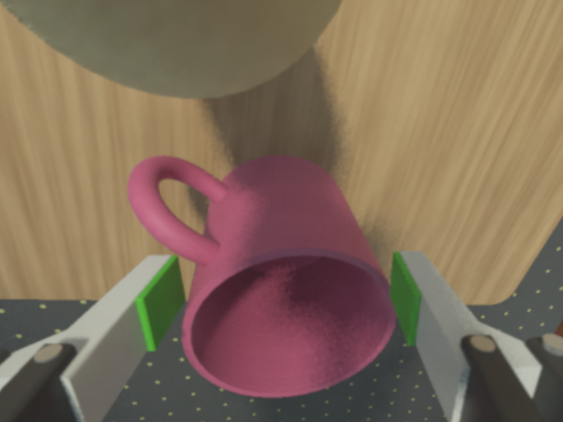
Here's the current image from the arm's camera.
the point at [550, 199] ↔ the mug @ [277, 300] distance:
197 millimeters
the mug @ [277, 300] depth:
191 millimeters
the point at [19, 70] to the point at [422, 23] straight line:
178 millimeters
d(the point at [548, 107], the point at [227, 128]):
181 millimeters
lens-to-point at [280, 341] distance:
167 millimeters
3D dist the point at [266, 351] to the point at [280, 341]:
10 millimeters
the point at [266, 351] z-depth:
160 millimeters
